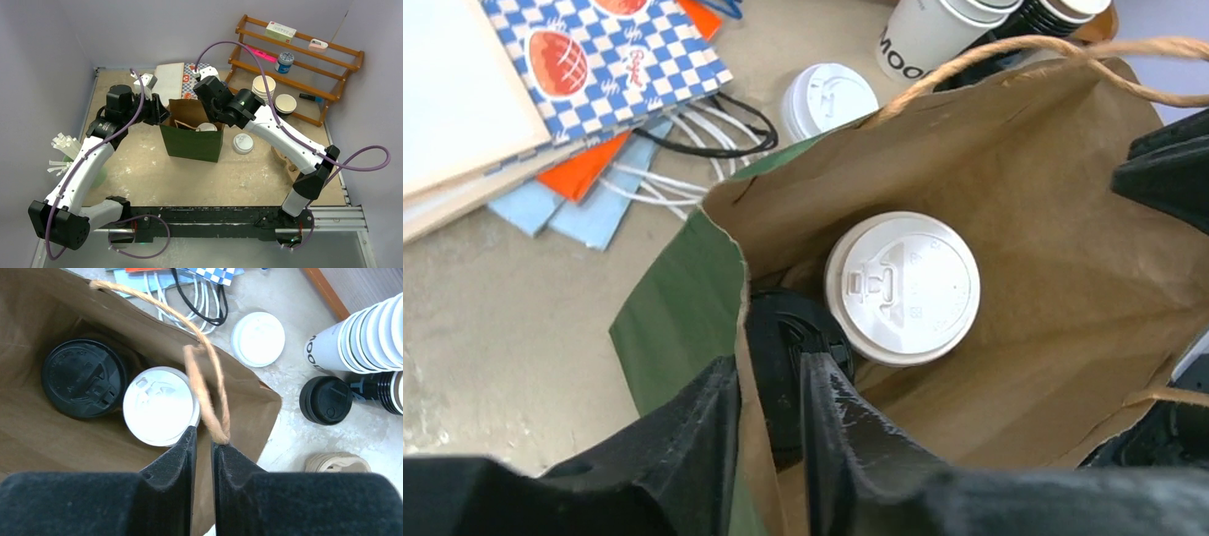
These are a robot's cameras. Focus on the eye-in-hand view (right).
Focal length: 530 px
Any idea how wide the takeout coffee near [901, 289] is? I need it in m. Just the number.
0.08
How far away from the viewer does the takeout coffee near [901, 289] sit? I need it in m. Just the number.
0.29
